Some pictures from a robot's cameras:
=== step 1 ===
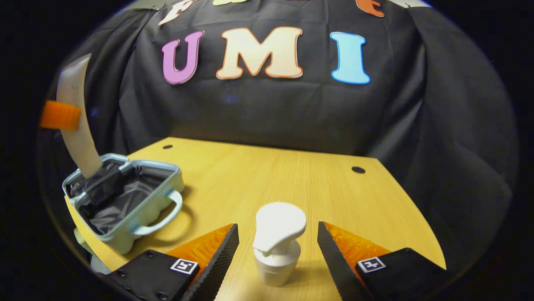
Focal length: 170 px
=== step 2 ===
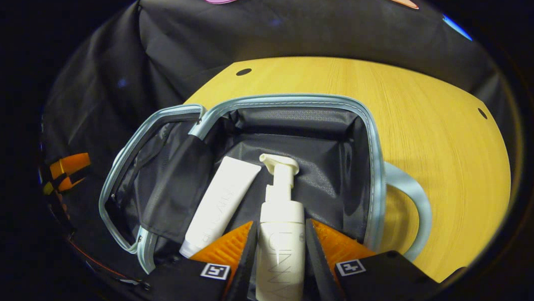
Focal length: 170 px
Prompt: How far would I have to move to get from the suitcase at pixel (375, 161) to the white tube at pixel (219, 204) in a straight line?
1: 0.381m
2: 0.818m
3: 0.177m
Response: 3: 0.177m

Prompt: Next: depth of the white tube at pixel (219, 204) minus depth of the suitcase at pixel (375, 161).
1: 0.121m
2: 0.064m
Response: 2: 0.064m

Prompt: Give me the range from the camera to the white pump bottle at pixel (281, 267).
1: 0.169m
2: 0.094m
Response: 2: 0.094m

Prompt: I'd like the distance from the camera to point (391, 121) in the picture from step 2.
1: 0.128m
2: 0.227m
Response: 2: 0.227m

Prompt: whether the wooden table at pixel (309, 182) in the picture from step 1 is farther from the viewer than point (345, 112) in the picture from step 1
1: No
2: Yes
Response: 1: No

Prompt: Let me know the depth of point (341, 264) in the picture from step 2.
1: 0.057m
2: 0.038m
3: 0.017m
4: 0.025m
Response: 1: 0.057m

